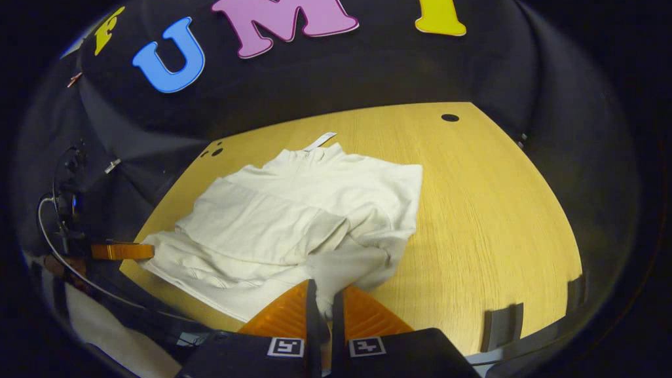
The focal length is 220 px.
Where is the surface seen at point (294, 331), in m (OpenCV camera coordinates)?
(-0.018, 0.077, 0.077)

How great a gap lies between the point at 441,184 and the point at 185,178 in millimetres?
843

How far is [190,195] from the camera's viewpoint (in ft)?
1.858

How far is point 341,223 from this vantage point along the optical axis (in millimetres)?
315

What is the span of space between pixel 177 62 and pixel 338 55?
0.523 m

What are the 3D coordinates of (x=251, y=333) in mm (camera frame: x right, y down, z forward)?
(-39, 78, 72)

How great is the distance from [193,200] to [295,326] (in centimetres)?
62.0

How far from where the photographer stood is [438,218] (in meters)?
0.320

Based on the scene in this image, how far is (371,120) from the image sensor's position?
629mm

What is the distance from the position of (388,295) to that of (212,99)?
824 mm

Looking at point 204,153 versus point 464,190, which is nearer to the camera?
point 464,190

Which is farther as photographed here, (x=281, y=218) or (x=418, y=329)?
(x=281, y=218)

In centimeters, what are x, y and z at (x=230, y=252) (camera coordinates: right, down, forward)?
(-19.3, 13.4, 33.9)

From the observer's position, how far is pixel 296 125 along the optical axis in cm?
72.4

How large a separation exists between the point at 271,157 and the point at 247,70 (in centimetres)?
34.7

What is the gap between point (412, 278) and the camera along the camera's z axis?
25.5cm

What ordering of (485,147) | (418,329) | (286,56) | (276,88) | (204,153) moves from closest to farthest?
(418,329) < (485,147) < (286,56) < (276,88) < (204,153)

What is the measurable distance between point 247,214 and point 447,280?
1.310ft

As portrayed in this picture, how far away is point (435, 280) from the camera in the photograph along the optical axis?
0.243m

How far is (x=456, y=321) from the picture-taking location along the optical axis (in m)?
0.185

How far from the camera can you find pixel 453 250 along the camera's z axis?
0.885 ft

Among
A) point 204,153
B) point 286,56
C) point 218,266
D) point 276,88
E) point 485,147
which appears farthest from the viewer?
point 204,153

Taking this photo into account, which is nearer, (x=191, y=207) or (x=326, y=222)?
(x=326, y=222)
